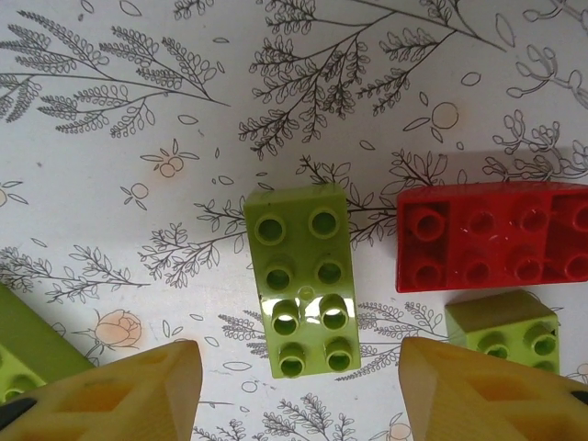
Prompt: Depth of the lime-green brick located at (302, 280) from the viewer? Roughly is fine. Tell me briefly.
Response: The lime-green brick located at (302, 280) appears at a camera distance of 12 cm.

Prompt: Is the spot at pixel (243, 302) nearer to the point the photo was taken from than the red brick located at (491, 237)?
Response: No.

Prompt: I want to know how far the flowered tablecloth located at (111, 184) is from the camera. Roughly is fine. Tell me briefly.
Response: The distance between the lens and the flowered tablecloth located at (111, 184) is 13 cm.

Prompt: What distance is the spot at pixel (419, 119) from the camera at? Roughly is fine. Tell me briefly.
Response: The camera is separated from the spot at pixel (419, 119) by 12 cm.

